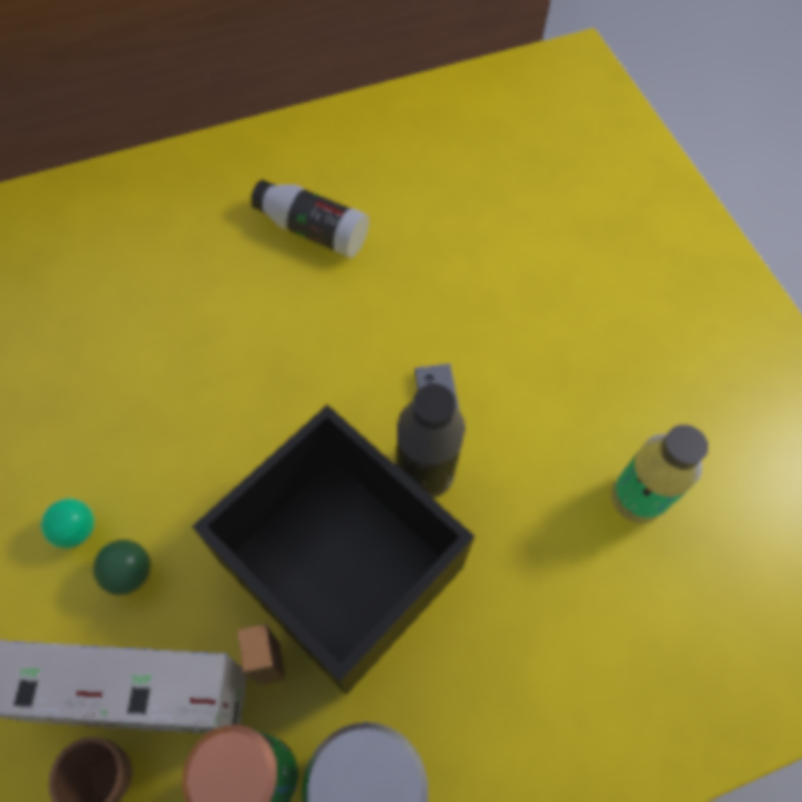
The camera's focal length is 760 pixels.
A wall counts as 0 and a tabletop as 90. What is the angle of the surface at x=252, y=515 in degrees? 0
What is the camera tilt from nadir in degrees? 26
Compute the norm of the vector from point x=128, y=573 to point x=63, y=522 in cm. 6.8
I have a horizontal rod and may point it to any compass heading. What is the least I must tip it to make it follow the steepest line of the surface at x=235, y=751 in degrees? 0
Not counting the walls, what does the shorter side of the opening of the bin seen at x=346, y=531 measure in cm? 11.7
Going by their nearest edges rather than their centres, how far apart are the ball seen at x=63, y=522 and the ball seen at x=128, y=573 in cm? 1.9
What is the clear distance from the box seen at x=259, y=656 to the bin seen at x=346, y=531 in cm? 0.8
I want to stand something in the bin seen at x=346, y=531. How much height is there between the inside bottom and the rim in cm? 8.6
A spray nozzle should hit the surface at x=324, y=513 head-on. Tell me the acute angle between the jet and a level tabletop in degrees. 90
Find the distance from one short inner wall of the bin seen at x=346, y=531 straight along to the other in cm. 13.3
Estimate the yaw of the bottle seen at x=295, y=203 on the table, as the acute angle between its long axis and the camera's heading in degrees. 66
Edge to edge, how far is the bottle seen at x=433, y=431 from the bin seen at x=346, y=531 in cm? 1.5
